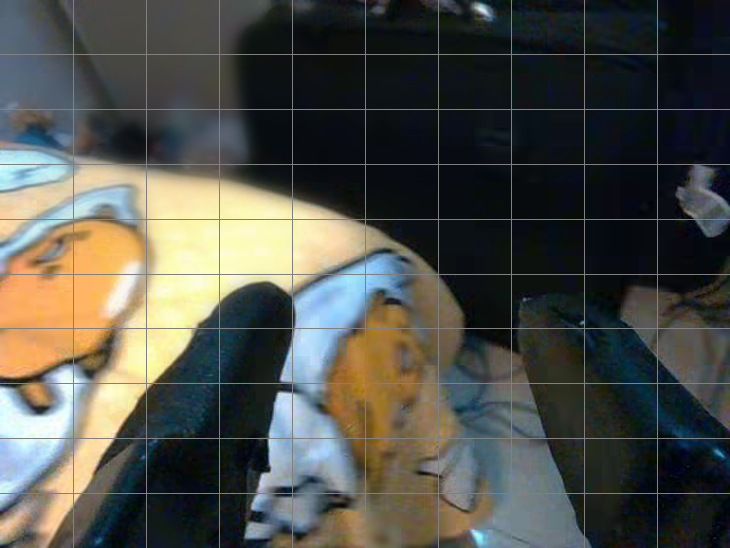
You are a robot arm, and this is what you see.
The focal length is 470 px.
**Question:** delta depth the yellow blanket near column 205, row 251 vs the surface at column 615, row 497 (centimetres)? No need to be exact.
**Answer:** 27

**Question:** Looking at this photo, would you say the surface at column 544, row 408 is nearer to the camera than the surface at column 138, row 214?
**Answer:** Yes.

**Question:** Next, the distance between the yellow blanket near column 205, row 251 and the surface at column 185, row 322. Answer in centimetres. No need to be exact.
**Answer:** 6

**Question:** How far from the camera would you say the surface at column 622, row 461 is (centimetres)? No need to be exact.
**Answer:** 7

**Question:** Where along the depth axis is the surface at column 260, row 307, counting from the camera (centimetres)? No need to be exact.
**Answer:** 9

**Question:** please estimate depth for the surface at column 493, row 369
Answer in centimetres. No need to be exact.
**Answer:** 92

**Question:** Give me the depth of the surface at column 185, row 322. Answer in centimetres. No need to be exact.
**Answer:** 29

